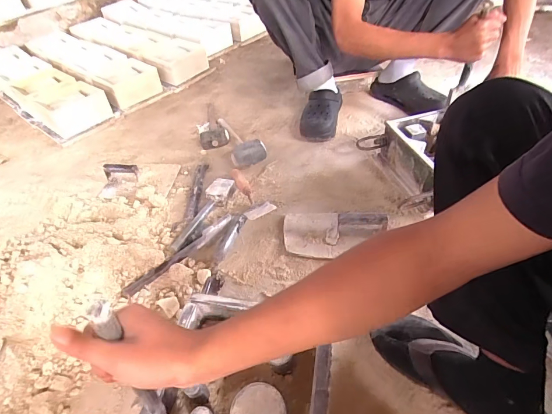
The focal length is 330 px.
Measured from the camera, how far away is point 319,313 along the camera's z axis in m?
0.324

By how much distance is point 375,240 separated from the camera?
349 millimetres

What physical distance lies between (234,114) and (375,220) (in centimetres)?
67.9

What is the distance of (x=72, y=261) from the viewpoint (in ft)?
2.236

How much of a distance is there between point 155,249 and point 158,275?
67 millimetres

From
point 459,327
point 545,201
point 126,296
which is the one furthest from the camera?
point 126,296

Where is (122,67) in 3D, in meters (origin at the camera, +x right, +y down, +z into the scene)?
(-0.612, -0.559, 1.293)

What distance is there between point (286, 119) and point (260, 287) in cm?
63.3

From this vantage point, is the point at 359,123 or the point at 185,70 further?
the point at 185,70

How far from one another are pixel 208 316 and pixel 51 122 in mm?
973

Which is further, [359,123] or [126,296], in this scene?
[359,123]

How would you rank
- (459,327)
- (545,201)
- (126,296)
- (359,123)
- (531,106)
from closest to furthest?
(545,201) → (531,106) → (459,327) → (126,296) → (359,123)

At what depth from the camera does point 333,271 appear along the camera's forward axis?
338mm

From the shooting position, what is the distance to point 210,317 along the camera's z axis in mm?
594

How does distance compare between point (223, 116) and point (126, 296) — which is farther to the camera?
point (223, 116)

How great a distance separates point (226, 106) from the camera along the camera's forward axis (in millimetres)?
1219

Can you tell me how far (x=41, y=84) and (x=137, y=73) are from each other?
360 mm

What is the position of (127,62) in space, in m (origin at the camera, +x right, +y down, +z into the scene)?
(-0.597, -0.585, 1.306)

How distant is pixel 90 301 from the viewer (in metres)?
0.654

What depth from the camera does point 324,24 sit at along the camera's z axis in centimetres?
92.7

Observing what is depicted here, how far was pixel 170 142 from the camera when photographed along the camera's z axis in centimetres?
111.3

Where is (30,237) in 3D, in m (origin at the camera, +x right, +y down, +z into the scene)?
(-0.623, 0.077, 0.825)

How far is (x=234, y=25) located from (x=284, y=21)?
36.34 inches
